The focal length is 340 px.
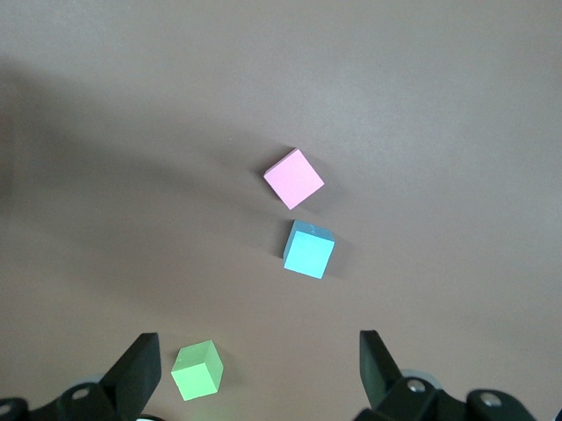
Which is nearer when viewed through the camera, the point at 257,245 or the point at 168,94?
the point at 168,94

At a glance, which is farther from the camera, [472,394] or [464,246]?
[464,246]

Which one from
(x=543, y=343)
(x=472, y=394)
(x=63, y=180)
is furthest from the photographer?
(x=543, y=343)

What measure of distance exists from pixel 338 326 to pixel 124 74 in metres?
0.522

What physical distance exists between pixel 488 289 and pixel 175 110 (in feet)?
1.901

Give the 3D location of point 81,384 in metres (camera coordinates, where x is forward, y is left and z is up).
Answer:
(0.105, 0.063, -0.054)

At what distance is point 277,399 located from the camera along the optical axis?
624mm

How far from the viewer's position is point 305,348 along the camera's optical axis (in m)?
0.596

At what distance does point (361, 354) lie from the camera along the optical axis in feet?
0.478

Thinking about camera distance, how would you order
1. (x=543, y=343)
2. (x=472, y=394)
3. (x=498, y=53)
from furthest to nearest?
(x=543, y=343) > (x=498, y=53) > (x=472, y=394)

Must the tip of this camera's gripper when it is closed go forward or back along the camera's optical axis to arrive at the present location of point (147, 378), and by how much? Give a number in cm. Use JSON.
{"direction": "back", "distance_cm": 2.8}

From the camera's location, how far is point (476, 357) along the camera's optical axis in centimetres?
59.7

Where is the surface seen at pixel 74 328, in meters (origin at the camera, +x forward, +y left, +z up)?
(0.591, 0.367, -0.205)

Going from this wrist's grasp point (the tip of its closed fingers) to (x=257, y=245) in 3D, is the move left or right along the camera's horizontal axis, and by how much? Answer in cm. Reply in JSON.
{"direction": "left", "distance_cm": 3.0}

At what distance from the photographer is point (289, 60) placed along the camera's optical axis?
480 mm

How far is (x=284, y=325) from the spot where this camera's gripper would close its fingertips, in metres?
0.444

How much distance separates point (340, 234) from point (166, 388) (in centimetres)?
43.0

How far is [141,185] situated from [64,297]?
0.817ft

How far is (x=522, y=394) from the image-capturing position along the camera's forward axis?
614 millimetres

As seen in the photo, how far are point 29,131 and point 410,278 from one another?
640 mm

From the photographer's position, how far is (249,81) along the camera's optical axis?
19.19 inches

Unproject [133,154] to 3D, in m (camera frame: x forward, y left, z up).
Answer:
(0.514, 0.227, 0.087)

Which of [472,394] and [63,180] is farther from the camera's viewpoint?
[63,180]

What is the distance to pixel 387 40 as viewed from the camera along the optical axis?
472 millimetres

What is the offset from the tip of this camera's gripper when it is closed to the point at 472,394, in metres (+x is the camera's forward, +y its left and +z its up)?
(-0.065, -0.067, 0.006)

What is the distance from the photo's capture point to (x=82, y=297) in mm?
576

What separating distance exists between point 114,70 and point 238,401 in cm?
59.6
